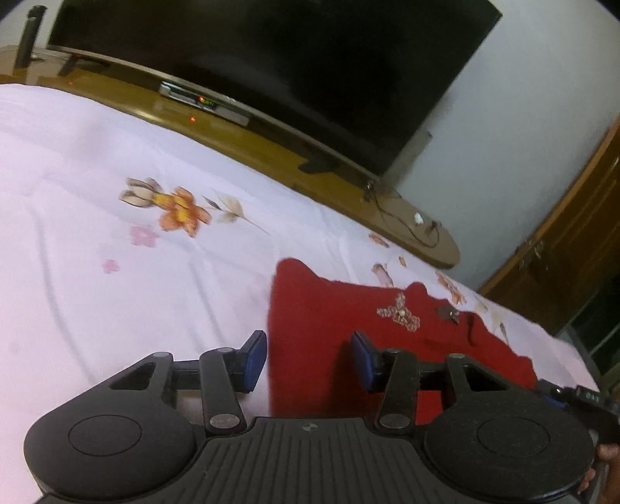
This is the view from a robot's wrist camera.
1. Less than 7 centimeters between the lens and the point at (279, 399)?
no
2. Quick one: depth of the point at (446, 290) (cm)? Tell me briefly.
Along the camera's viewing axis, the point at (446, 290) is 36.9 centimeters out.
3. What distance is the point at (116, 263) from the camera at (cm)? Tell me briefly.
The depth of the point at (116, 263) is 13.4 centimeters.
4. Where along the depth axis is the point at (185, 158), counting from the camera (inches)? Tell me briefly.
The estimated depth of the point at (185, 158) from the camera is 9.2 inches.
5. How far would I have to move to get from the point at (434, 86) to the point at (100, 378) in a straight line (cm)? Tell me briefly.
The point at (434, 86) and the point at (100, 378) sit about 80.5 centimeters from each other.
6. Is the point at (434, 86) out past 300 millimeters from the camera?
yes
